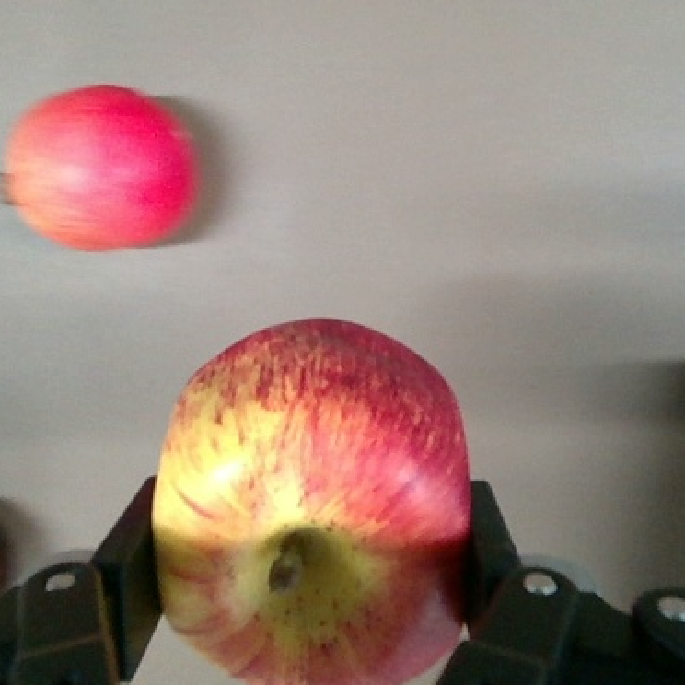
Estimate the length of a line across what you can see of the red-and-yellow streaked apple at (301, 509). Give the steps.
True span ≈ 5.9 cm
Edge pixels: (153, 509), (468, 509)
Span in pixels = 468 - 153 = 315 px
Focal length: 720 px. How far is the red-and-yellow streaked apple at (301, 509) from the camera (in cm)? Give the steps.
Distance from the camera = focal length * true span / span in pixels = 720 * 5.9 / 315 = 13.5 cm
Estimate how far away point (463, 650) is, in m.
0.091
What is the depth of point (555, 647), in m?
0.094
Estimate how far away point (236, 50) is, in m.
0.347
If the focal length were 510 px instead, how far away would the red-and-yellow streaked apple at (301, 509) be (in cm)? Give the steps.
Distance from the camera = focal length * true span / span in pixels = 510 * 5.9 / 315 = 9.6 cm
